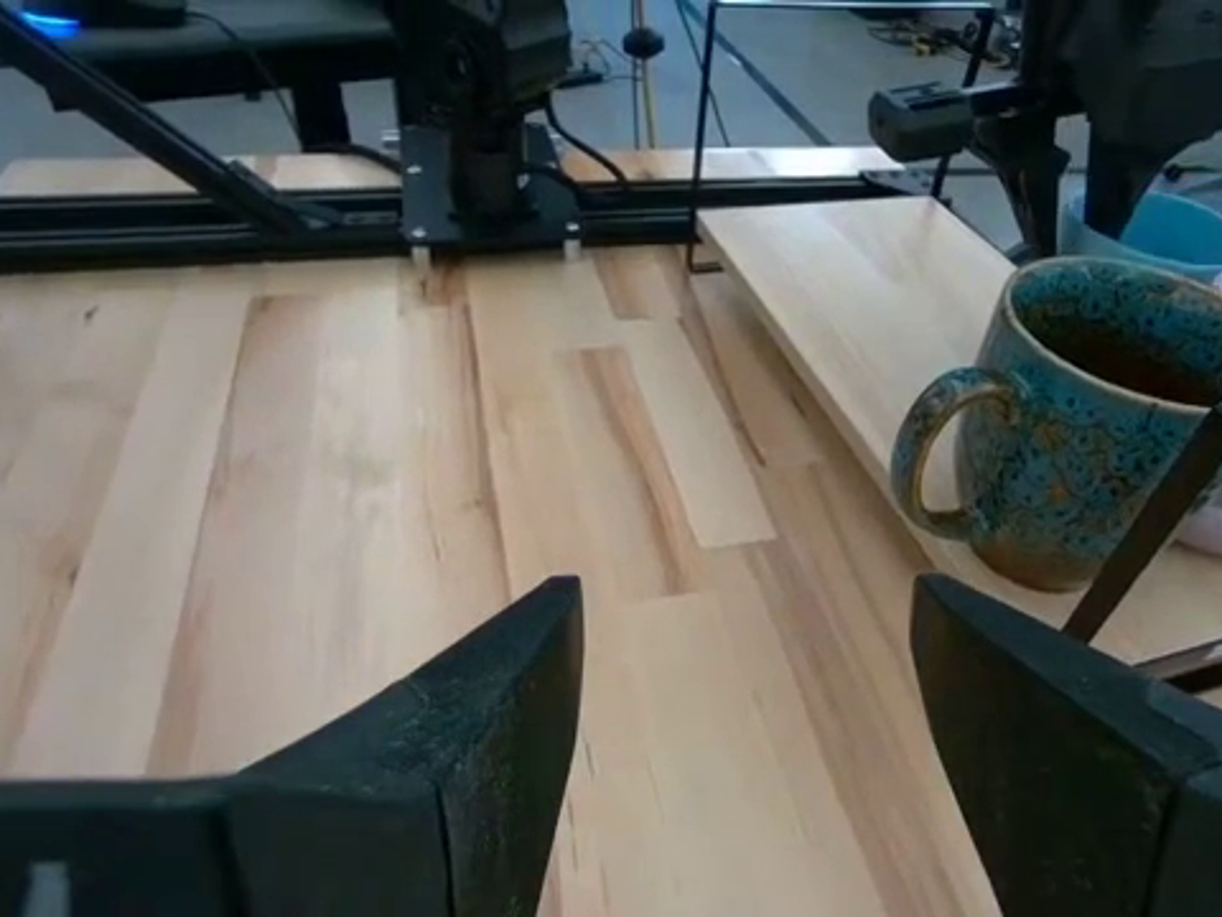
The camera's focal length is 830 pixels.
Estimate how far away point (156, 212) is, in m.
0.569
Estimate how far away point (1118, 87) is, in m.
0.314
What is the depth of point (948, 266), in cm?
56.5
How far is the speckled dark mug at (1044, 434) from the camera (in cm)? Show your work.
Real size ≈ 14.1 cm
Opposite edges: (939, 535), (1201, 285)
Size in the image = √((1201 − 939)² + (535 − 285)²) = 362 px
Depth = focal length × real size ÷ size in the image = 830 × 14.1 ÷ 362 = 32.3 cm
